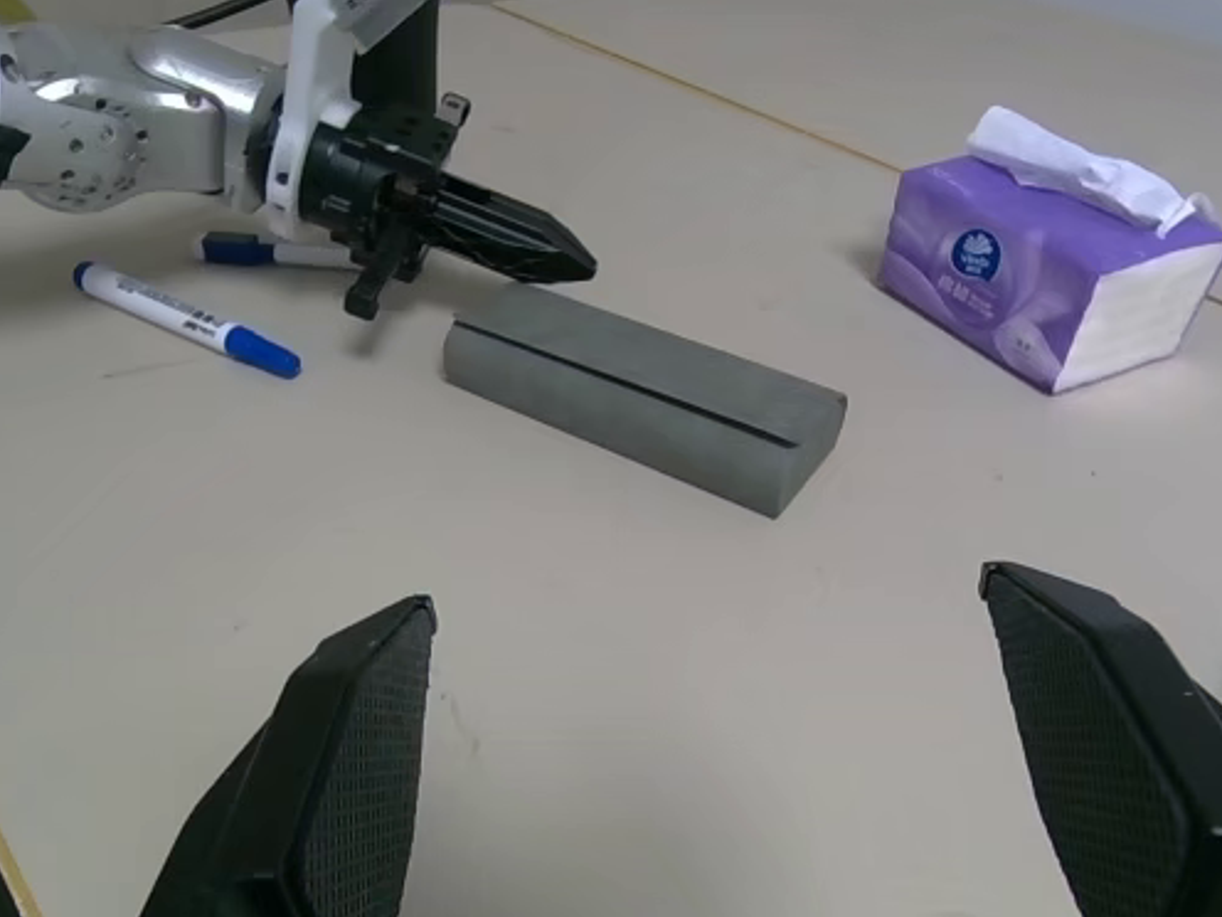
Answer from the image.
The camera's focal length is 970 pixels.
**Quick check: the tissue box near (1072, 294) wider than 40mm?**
Yes.

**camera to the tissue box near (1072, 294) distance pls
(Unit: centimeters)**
40.7cm.

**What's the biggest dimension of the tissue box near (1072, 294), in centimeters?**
14.6cm.

